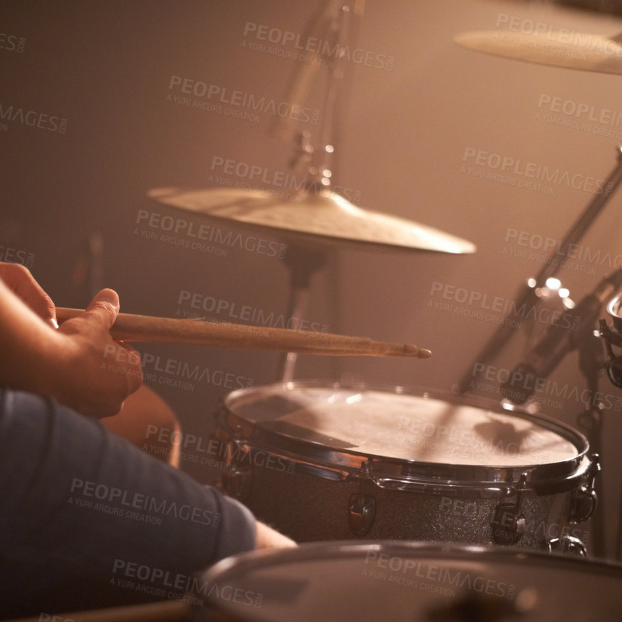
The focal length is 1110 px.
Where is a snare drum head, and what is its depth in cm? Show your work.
Position in the image: (406, 424)
Opposite edges: (224, 403), (584, 448)
Apparent span = √((584 - 224)² + (448 - 403)²) = 363 px
Real span ≈ 38.0 cm
Distance = focal length · real span / apparent span = 1110 · 38.0 / 363 = 116.2 cm
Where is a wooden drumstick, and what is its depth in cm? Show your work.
Position in the image: (249, 337)
Opposite edges: (57, 320), (430, 355)
Apparent span = √((430 - 57)² + (355 - 320)²) = 375 px
Real span ≈ 35.3 cm
Distance = focal length · real span / apparent span = 1110 · 35.3 / 375 = 104.5 cm
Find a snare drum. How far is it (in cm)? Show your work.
Position in the image: (405, 467)
Opposite edges: (224, 443), (592, 495)
Apparent span = √((592 - 224)² + (495 - 443)²) = 372 px
Real span ≈ 36.0 cm
Distance = focal length · real span / apparent span = 1110 · 36.0 / 372 = 107.4 cm
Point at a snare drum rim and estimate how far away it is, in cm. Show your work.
Position in the image: (414, 470)
Opposite edges: (216, 418), (589, 470)
Apparent span = √((589 - 216)² + (470 - 418)²) = 377 px
Real span ≈ 35.0 cm
Distance = focal length · real span / apparent span = 1110 · 35.0 / 377 = 103.1 cm
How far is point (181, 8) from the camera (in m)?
1.606
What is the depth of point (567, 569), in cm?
76.8
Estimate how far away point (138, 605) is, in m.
0.833
